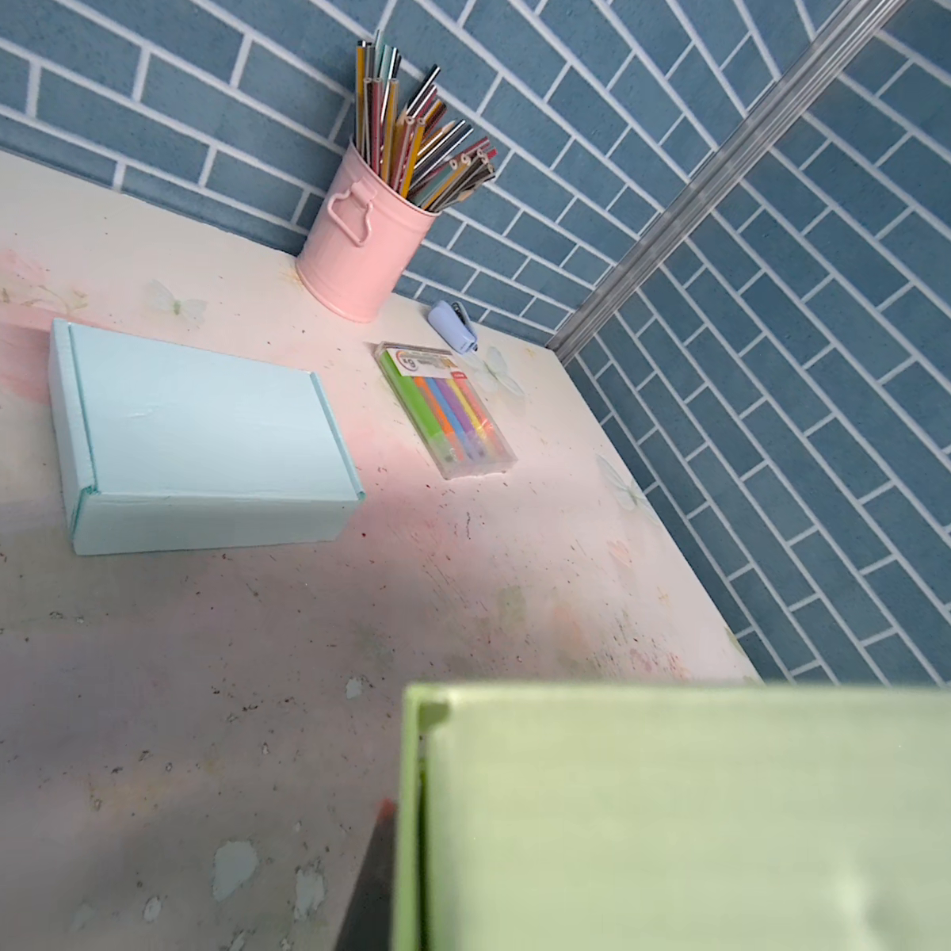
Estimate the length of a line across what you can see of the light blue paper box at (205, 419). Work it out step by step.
Physical span ≈ 11.1 cm
Edge pixels: (202, 350), (212, 547)
Span in pixels = √((212 - 202)² + (547 - 350)²) = 197 px
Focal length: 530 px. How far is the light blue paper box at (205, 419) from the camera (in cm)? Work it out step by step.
Depth = focal length · physical span / span in pixels = 530 · 11.1 / 197 = 29.9 cm
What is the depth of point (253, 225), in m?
0.534
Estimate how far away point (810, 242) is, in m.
0.644
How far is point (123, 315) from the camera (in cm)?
35.9
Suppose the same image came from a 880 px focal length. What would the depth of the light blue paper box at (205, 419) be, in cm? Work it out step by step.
Depth = focal length · physical span / span in pixels = 880 · 11.1 / 197 = 49.6 cm
